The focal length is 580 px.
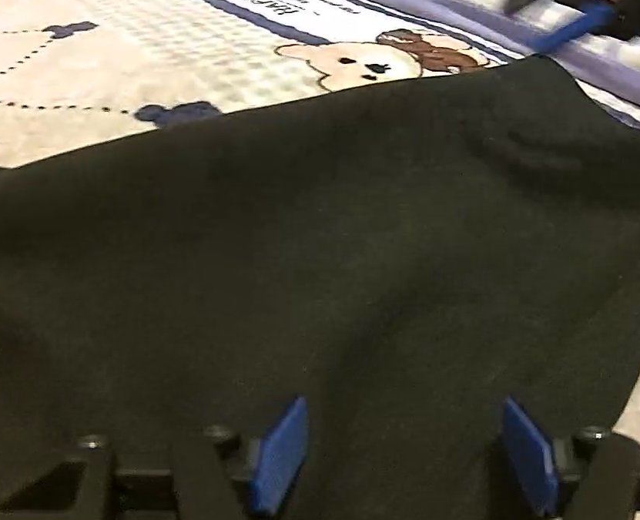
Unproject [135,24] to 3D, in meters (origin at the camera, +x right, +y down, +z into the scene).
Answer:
(-0.204, -0.248, 0.558)

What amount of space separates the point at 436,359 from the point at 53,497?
15.4 centimetres

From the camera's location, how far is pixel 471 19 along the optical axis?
0.65 m

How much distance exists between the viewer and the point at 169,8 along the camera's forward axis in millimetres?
625

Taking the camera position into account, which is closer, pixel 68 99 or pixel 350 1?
pixel 68 99

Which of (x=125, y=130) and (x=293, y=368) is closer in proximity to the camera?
(x=293, y=368)

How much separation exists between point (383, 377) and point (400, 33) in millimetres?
494

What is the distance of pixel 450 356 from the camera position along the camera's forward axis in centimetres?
21.1

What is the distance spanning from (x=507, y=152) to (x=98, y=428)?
0.853ft

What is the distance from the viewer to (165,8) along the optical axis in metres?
0.62

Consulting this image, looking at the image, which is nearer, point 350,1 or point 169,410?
point 169,410

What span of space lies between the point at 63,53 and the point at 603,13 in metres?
0.45

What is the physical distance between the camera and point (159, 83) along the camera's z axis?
16.64 inches

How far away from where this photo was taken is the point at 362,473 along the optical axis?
0.17 m

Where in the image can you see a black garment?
[256, 266]

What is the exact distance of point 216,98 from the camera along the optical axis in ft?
1.34

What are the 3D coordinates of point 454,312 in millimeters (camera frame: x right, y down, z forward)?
(54, 21, 227)

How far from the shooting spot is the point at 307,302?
0.704 feet
